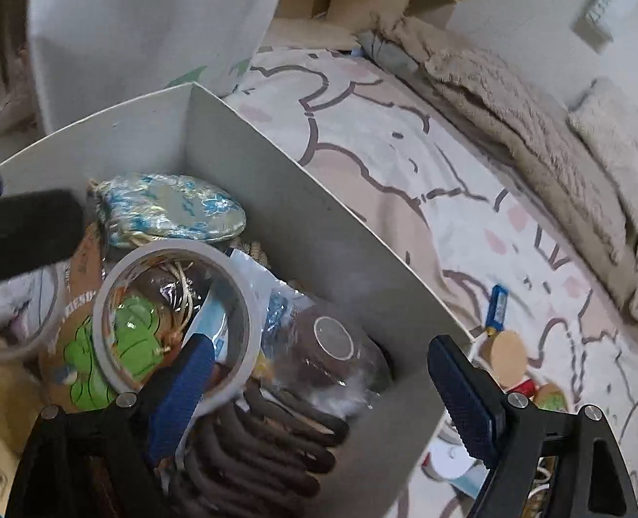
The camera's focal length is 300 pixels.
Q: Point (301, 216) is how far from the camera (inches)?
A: It's about 8in away.
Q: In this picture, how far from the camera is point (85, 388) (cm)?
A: Estimated at 12cm.
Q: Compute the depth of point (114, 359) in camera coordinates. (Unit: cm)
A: 12cm.
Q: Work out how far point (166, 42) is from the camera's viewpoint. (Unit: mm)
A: It's about 192mm away.
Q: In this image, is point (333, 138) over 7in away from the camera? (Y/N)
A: Y
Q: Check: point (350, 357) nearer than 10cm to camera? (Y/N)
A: N
